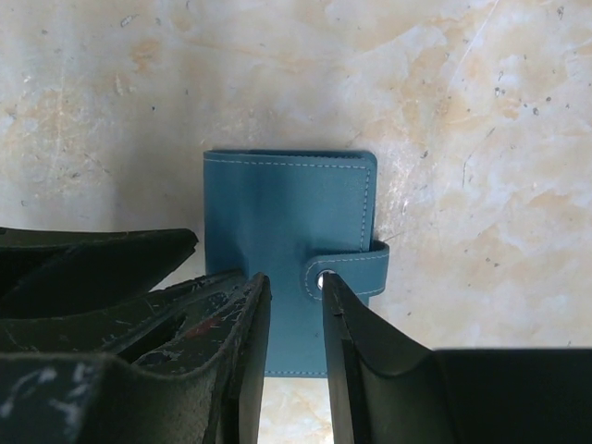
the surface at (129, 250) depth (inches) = 6
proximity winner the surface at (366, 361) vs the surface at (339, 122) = surface at (366, 361)
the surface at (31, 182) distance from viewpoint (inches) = 7
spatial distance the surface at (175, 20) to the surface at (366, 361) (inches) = 6
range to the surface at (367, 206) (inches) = 7
